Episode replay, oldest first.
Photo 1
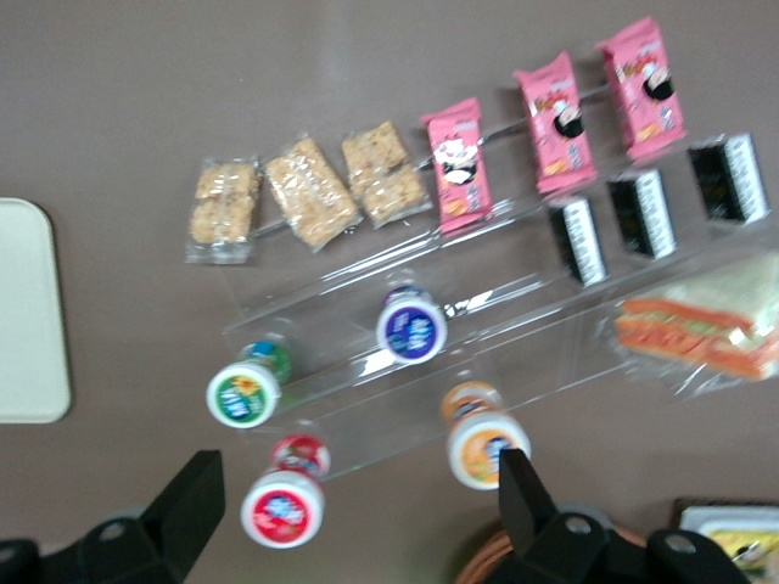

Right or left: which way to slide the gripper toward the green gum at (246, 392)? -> Left
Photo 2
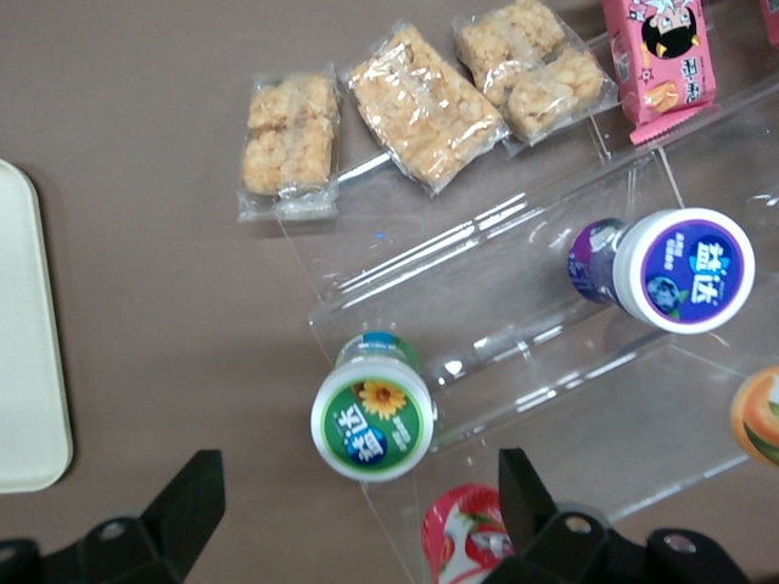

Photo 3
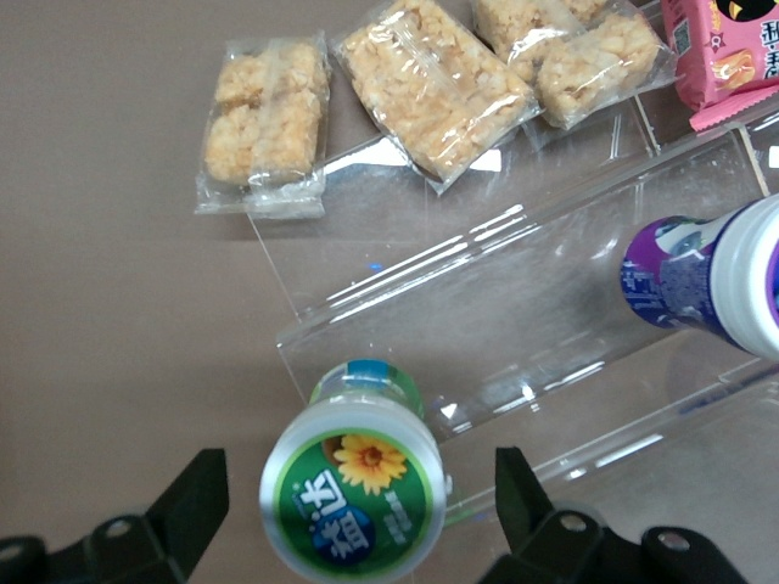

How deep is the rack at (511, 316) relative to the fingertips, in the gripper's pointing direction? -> 15.0 centimetres
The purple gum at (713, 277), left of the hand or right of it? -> Right
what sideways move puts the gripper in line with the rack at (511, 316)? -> 8.4 centimetres to the right
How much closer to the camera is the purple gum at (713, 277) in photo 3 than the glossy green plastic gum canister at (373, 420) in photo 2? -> 5.9 centimetres
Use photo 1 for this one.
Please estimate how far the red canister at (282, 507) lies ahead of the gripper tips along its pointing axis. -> 17.1 centimetres
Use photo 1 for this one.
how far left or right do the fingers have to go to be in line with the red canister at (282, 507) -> 7.3 centimetres to the left
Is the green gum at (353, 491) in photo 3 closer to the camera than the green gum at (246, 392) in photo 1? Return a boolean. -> True
